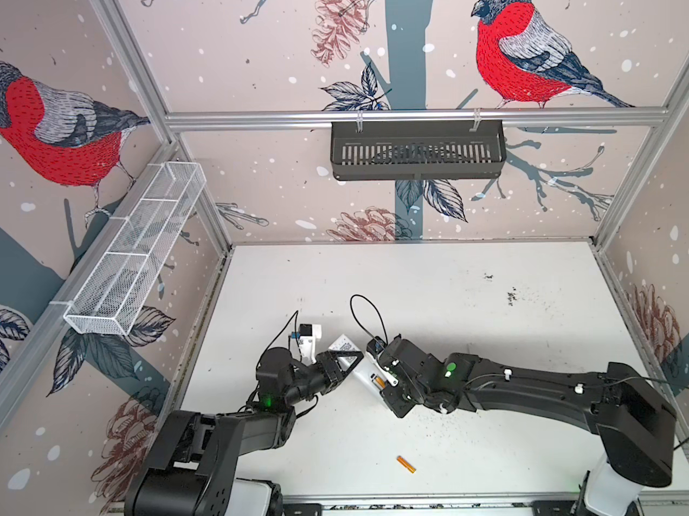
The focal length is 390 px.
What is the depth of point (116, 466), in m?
0.806
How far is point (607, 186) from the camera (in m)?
1.136
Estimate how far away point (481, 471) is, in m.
0.815
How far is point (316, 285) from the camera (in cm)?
116.7
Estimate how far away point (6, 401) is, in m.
0.544
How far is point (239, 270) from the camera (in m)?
1.209
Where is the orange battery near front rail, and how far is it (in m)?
(399, 458), 0.828 m
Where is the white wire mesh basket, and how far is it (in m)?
(115, 293), 0.733 m
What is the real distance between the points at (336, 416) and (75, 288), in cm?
55.6
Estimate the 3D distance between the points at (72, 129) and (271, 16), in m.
0.448
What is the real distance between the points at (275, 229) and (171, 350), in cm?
46.6
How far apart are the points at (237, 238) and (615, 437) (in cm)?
117.6
